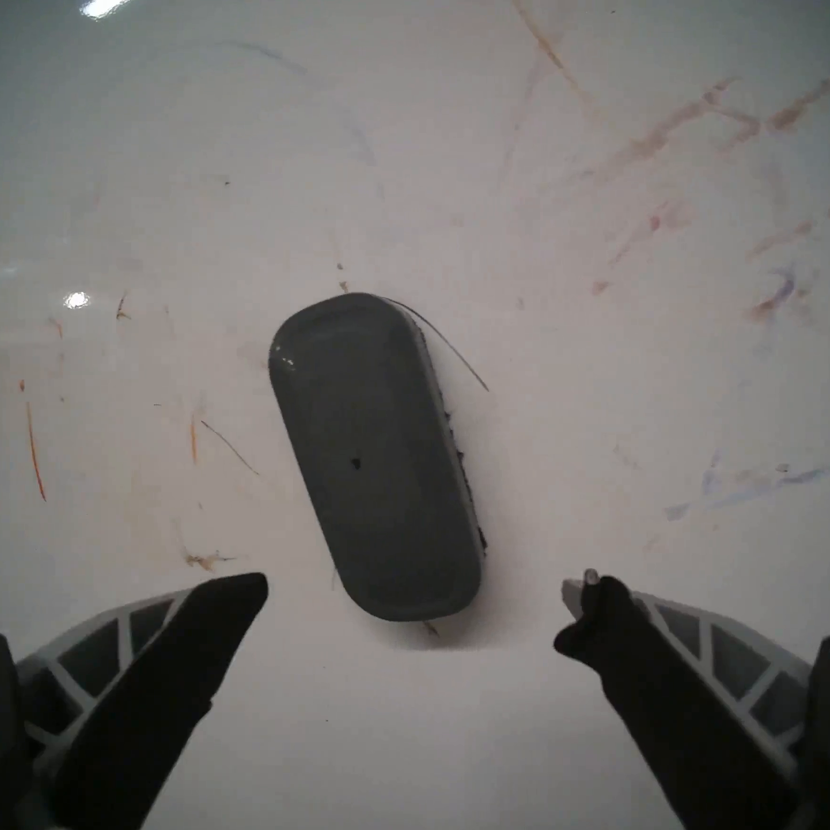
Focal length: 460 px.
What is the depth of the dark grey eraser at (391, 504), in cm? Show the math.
Physical size: about 12.5 cm
Edge pixels: (329, 299), (426, 619)
Apparent size = sqrt((426 - 329)^2 + (619 - 299)^2) = 334 px
Depth = focal length * physical size / apparent size = 460 * 12.5 / 334 = 17.2 cm
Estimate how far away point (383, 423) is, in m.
0.161
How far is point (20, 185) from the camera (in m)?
0.205
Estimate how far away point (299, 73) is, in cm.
15.7
